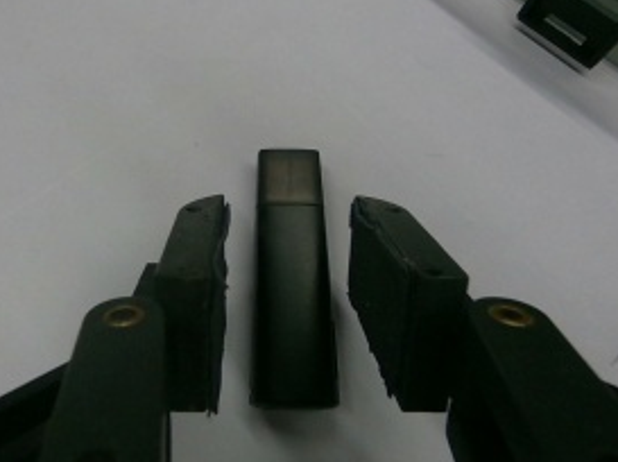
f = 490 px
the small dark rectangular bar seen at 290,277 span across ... 0.016 m
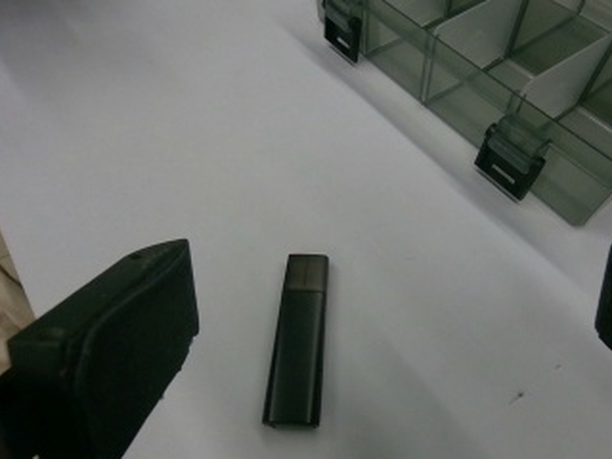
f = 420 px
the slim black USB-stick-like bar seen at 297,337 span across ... 0.016 m
